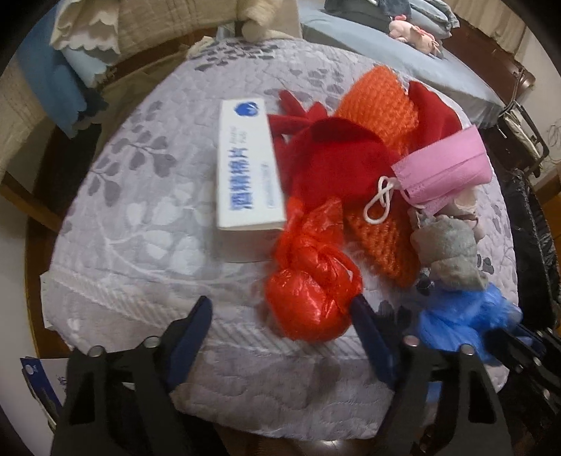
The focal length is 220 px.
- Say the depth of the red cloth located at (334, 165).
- 5.4 in
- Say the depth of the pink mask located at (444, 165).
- 3.9 in
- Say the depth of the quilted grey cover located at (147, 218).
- 5.9 in
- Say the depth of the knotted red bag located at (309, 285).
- 4.2 in
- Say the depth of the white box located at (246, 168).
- 4.2 in
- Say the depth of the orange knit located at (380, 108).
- 5.3 in
